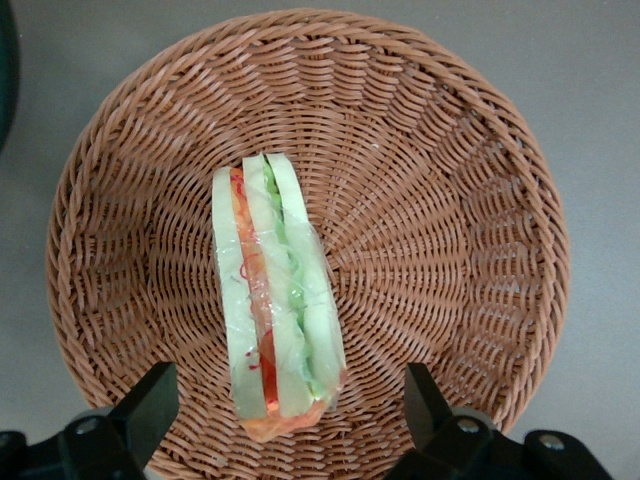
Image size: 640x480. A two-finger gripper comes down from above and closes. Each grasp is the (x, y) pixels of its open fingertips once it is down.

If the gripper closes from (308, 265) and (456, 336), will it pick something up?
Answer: No

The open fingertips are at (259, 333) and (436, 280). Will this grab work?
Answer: No

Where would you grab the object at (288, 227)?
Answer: [[193, 316], [379, 353]]

